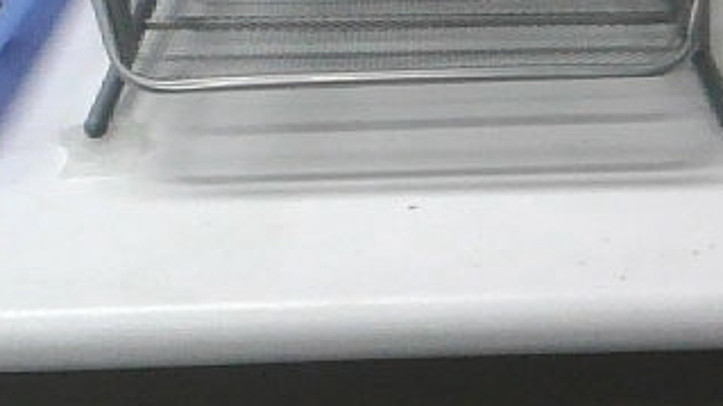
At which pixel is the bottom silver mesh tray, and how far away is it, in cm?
(146, 32), 48.9 cm
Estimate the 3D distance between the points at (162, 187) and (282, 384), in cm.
18.1
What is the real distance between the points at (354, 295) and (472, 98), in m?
0.158
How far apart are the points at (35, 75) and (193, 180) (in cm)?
14.5
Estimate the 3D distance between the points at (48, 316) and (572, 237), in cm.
19.2
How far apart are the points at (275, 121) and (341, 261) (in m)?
0.121
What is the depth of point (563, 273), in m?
0.405
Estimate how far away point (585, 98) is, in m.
0.532
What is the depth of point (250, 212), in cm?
44.8
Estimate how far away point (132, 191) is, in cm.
46.2
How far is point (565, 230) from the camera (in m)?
0.430
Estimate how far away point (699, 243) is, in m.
0.422
